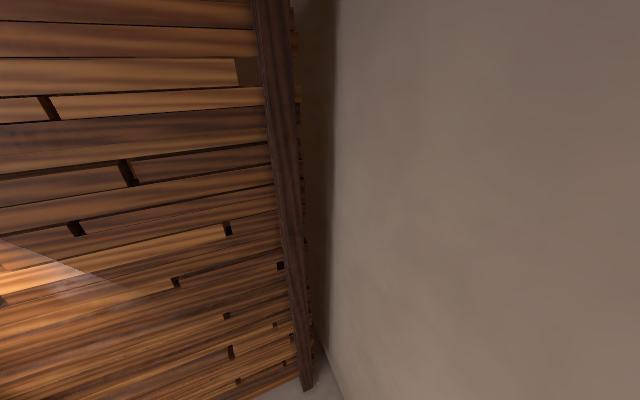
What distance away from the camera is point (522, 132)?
1.227 ft

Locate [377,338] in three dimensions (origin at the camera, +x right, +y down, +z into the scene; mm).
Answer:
(265, 638, 1046)

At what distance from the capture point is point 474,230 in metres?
0.489

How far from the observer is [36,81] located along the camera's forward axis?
58.1cm

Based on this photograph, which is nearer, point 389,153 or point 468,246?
point 468,246

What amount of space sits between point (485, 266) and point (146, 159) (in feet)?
3.392

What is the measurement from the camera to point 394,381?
981 millimetres

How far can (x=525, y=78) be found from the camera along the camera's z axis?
0.356 meters

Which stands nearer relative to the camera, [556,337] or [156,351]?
[556,337]

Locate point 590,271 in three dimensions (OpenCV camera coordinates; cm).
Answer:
(39.8, 10.5, 33.4)

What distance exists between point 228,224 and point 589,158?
227.2 cm

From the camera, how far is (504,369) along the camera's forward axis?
49.4cm

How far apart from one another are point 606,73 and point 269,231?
1.080m

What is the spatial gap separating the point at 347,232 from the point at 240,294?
0.691 m

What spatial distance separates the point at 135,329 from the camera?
1.089 meters

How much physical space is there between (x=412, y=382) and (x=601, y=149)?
93.0 centimetres

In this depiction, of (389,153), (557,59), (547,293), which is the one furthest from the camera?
(389,153)

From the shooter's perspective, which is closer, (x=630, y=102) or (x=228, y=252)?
(x=630, y=102)

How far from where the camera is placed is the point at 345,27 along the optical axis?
2.506ft

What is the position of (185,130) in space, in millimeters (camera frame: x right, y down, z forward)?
(-456, -235, 769)

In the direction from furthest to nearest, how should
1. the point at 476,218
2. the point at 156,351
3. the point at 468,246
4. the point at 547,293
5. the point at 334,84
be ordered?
the point at 156,351, the point at 334,84, the point at 468,246, the point at 476,218, the point at 547,293

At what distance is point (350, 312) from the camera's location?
1.301 metres

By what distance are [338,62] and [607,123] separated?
0.761 metres
